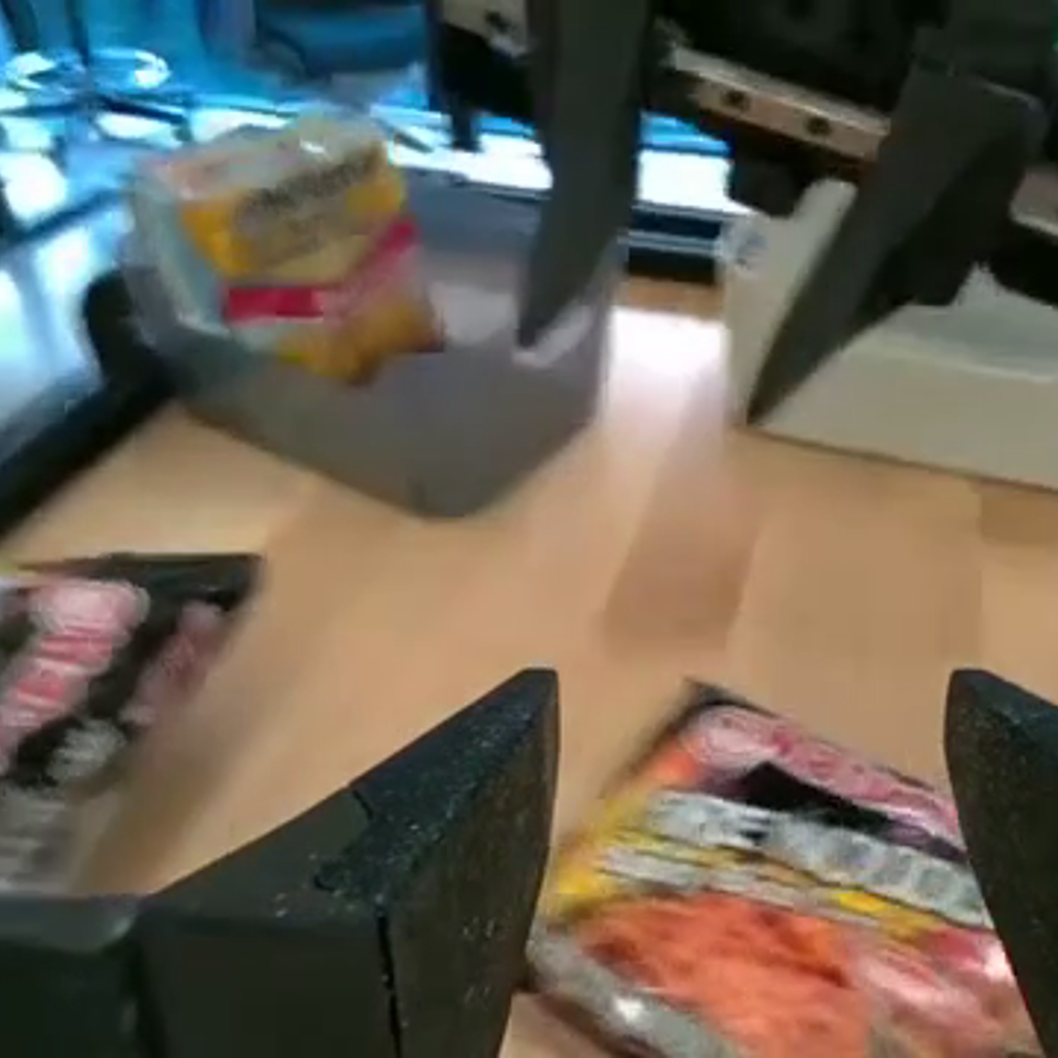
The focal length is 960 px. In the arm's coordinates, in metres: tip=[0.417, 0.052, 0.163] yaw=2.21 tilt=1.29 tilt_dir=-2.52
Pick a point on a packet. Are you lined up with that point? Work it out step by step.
Packet: pixel (800, 880)
Where the gripper would land if lowered straight down: below the image
Error right in the image ≈ 0.034 m
Error up in the image ≈ 0.067 m
Image right, in the arm's axes = (cos(yaw), sin(yaw)) = (cos(2.21), sin(2.21)) = (-0.597, 0.803)
Image up, in the arm's axes = (-sin(yaw), cos(yaw)) = (-0.803, -0.597)
Move = error right × image right + error up × image up = 0.034 × (-0.597, 0.803) + 0.067 × (-0.803, -0.597) = (-0.074, -0.013) m
Goal = tip + move = (0.417, 0.052) + (-0.074, -0.013) = (0.343, 0.039) m
Distance to move = √((-0.074)² + (-0.013)²) = 0.075 m
Lined up (within 0.02 m)? 0.075 ≥ 0.02, so no
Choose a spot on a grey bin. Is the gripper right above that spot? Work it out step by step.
Grey bin: pixel (448, 442)
Where the gripper would land if lowered straight down: below the image
Error right in the image ≈ -0.089 m
Error up in the image ≈ 0.257 m
Image right, in the arm's axes = (cos(yaw), sin(yaw)) = (cos(2.21), sin(2.21)) = (-0.597, 0.803)
Image up, in the arm's axes = (-sin(yaw), cos(yaw)) = (-0.803, -0.597)
Move = error right × image right + error up × image up = -0.089 × (-0.597, 0.803) + 0.257 × (-0.803, -0.597) = (-0.153, -0.225) m
Goal = tip + move = (0.417, 0.052) + (-0.153, -0.225) = (0.264, -0.173) m
Distance to move = √((-0.153)² + (-0.225)²) = 0.272 m
Lined up (within 0.02 m)? 0.272 ≥ 0.02, so no
